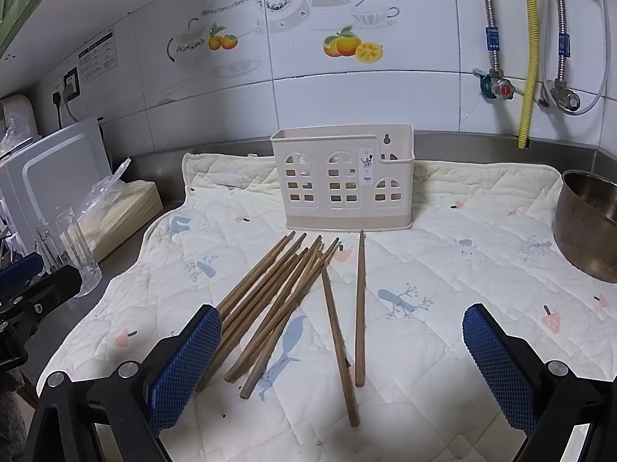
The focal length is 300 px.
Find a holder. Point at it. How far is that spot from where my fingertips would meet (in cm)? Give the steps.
Where the fingertips would meet: at (342, 306), depth ≈ 12.9 cm
Holder: at (345, 178), depth ≈ 39.4 cm
Ahead = object depth - fingertip depth = 39.4 - 12.9 = 26.5 cm
Right of the fingertips ≈ 0.7 cm
Down from the fingertips ≈ -9.7 cm
Straight-line distance = √(ahead² + right² + down²) = √(26.5² + 0.7² + (-9.7)²) = 28.2 cm
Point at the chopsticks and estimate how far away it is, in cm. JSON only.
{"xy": [287, 306], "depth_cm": 30.3}
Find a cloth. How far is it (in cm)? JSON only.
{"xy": [485, 272], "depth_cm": 32.7}
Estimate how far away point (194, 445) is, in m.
0.169
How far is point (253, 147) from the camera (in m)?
0.523
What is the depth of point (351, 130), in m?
0.417
